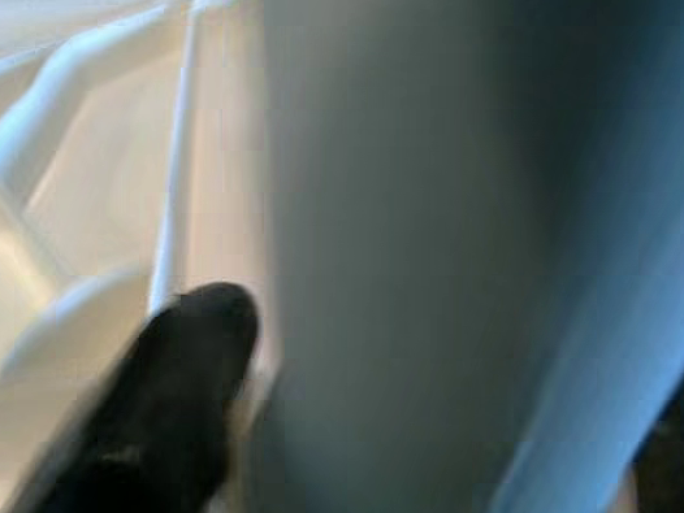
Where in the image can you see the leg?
[451,268]

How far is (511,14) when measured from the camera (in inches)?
1.95

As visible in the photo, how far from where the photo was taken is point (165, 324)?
7.1cm

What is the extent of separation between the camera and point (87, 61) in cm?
28.9

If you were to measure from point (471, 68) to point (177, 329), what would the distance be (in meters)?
0.049

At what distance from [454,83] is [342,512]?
2.04 inches

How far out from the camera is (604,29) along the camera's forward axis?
4.7 cm

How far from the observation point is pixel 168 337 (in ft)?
0.227

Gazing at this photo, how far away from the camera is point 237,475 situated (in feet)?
0.229

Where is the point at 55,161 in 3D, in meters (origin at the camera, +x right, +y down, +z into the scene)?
(-0.108, -0.036, 0.198)

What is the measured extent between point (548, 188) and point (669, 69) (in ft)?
0.048

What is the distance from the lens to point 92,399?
2.51 inches

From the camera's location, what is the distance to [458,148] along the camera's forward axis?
0.055 m

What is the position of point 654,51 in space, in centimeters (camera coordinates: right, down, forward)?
(2.8, -1.9, 4.6)

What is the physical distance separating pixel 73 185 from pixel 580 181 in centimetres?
17.6
